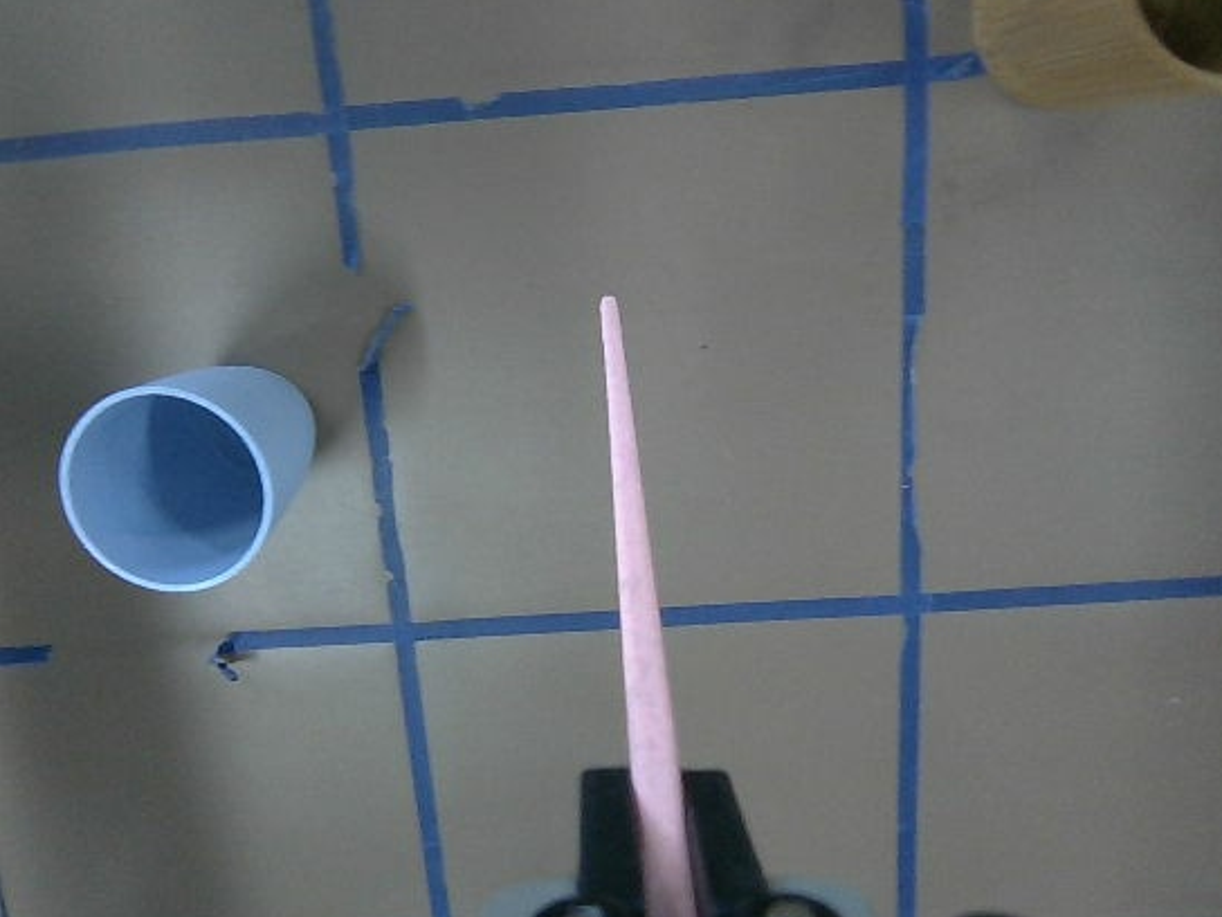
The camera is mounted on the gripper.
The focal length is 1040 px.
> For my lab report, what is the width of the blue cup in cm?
Best guess: 10.0 cm.
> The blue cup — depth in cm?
Around 45.8 cm.
